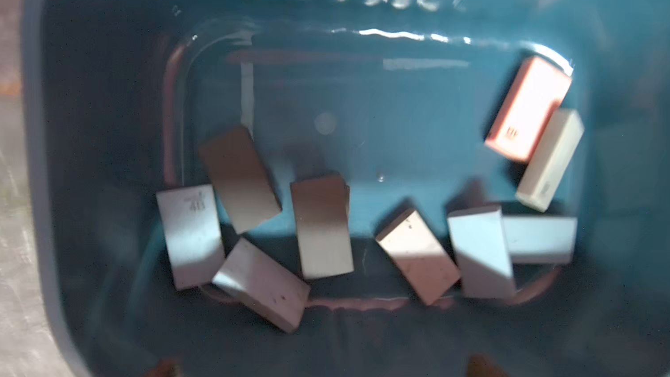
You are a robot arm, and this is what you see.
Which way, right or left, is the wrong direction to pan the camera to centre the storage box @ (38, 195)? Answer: right
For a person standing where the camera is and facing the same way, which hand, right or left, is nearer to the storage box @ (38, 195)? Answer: left
